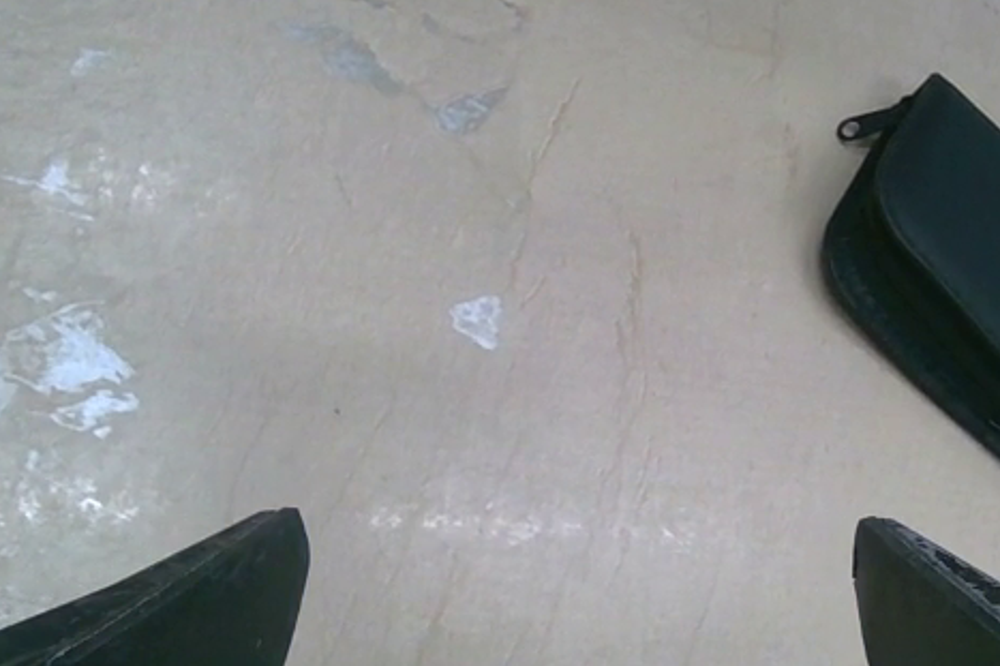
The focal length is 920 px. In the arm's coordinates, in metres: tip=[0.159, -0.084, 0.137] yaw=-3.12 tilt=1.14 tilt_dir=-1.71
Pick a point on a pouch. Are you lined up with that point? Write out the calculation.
Pouch: pixel (992, 292)
Spot straight below the gripper: (446, 582)
Offset right in the image ≈ 0.176 m
Offset up in the image ≈ 0.099 m
Image right, in the arm's axes = (cos(yaw), sin(yaw)) = (cos(-3.12), sin(-3.12)) = (-1.000, -0.022)
Image up, in the arm's axes = (-sin(yaw), cos(yaw)) = (0.022, -1.000)
Move = offset right × image right + offset up × image up = 0.176 × (-1.000, -0.022) + 0.099 × (0.022, -1.000) = (-0.174, -0.103) m
New position = tip + move = (0.159, -0.084) + (-0.174, -0.103) = (-0.015, -0.187) m
Distance to move = √((-0.174)² + (-0.103)²) = 0.202 m
Lined up (within 0.02 m)? 0.202 ≥ 0.02, so no
